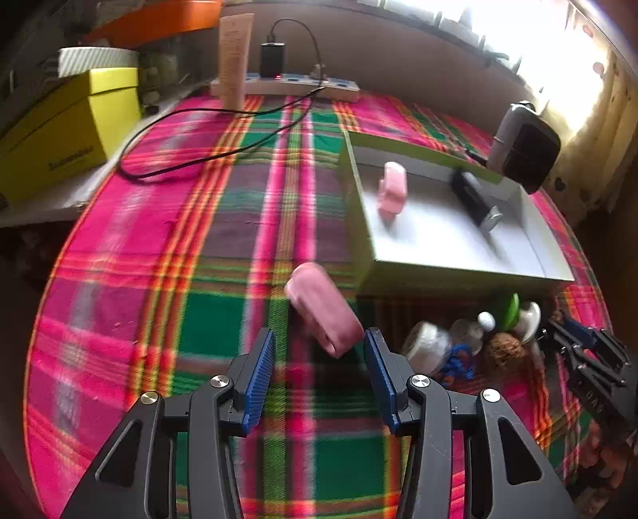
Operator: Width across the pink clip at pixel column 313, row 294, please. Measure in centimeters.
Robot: Roughly 2.2 cm.
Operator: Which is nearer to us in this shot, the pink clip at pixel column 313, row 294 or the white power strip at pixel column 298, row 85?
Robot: The pink clip, it seems.
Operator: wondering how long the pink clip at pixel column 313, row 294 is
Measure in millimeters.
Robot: Probably 48 mm.
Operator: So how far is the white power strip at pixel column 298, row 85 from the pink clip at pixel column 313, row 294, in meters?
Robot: It's about 0.372 m.
